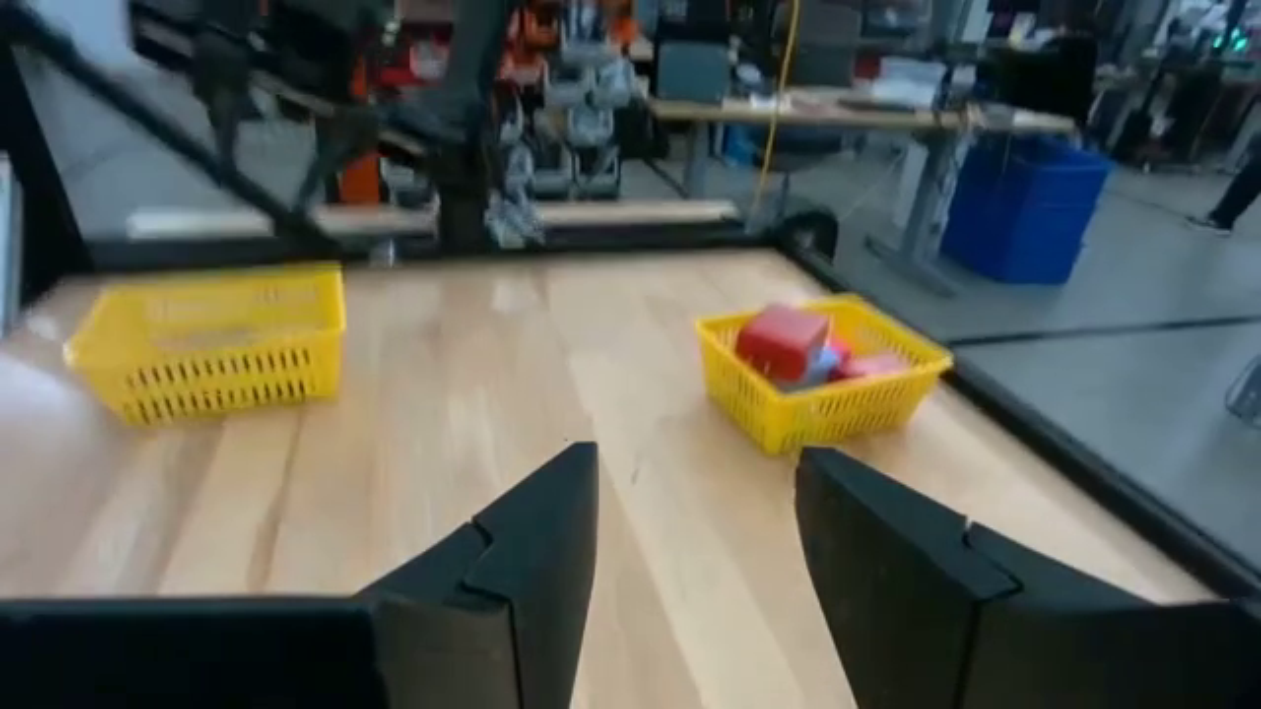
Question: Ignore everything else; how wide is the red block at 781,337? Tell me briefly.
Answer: About 4.7 cm.

